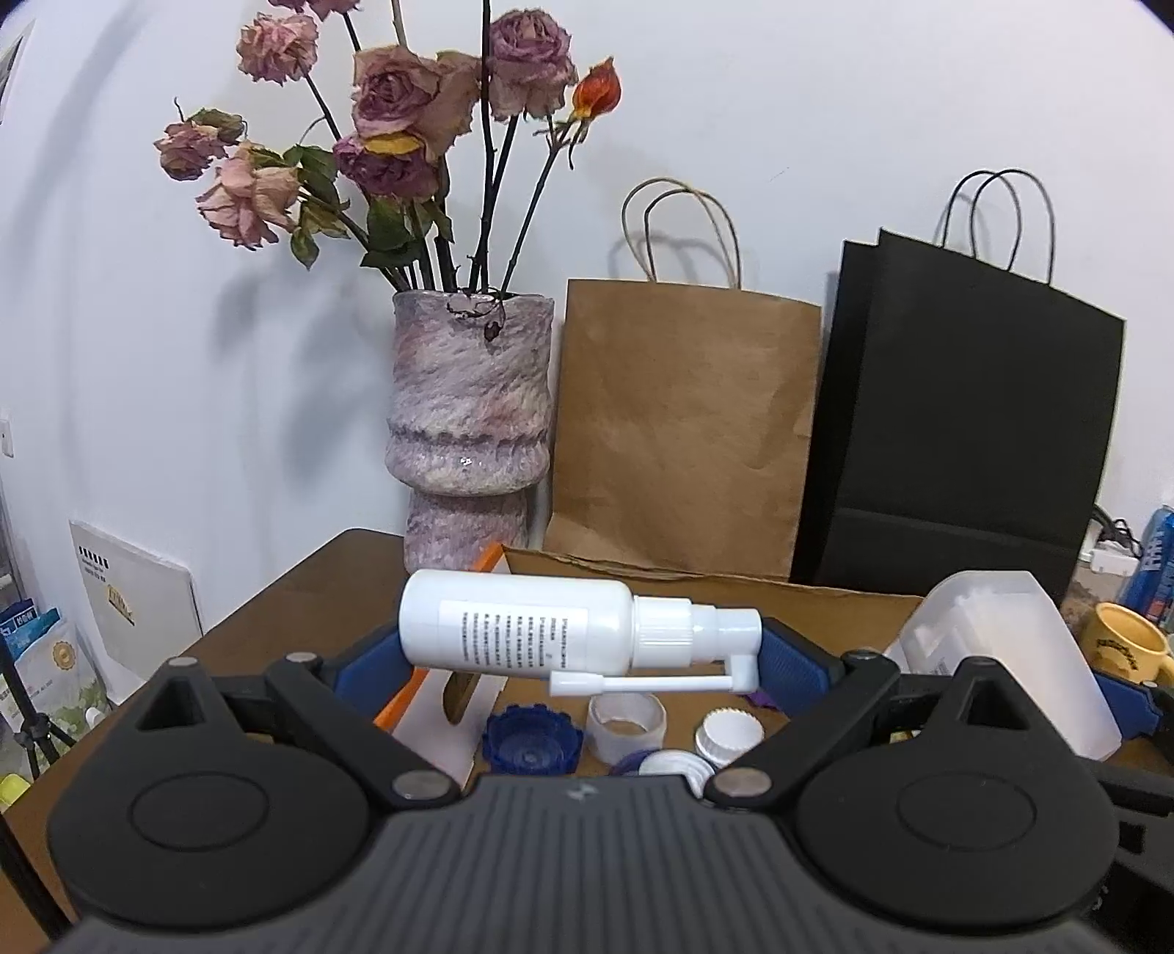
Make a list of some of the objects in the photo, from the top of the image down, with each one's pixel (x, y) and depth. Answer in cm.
- dried pink rose: [532, 67], 23.5 cm
- dried pink rose: [398, 90], 22.7 cm
- dried pink rose: [187, 149], 30.0 cm
- dried pink rose: [409, 176], 27.1 cm
- dried pink rose: [243, 199], 26.0 cm
- stone flower vase: [469, 420], 37.5 cm
- black paper bag: [963, 420], 32.5 cm
- brown paper bag: [682, 439], 41.2 cm
- cardboard box: [840, 621], 36.6 cm
- clear tape roll: [618, 726], 30.2 cm
- white plastic cap: [724, 734], 28.8 cm
- blue plastic cap: [538, 740], 27.3 cm

